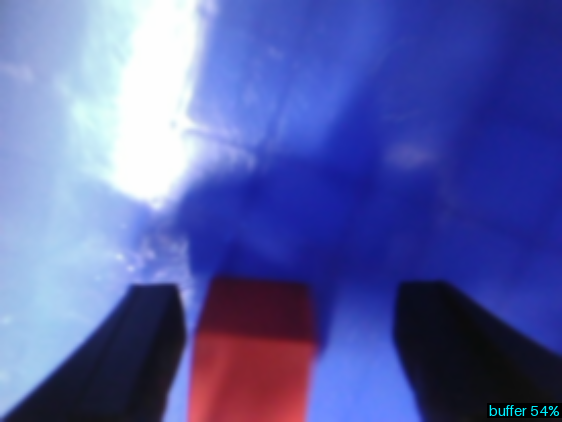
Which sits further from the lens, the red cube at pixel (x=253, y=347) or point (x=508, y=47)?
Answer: point (x=508, y=47)
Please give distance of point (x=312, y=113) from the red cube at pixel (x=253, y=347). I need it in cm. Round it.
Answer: about 8 cm
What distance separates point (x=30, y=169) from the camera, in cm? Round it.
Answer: about 15 cm
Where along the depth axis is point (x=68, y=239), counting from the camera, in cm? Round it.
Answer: about 15 cm
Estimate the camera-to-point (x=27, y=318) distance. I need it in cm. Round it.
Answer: about 16 cm
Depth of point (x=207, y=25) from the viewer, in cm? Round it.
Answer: about 14 cm
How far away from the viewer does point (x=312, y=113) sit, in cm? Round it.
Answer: about 15 cm
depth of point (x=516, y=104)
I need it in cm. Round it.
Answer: about 15 cm
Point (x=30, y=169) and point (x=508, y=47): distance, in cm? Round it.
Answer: about 17 cm
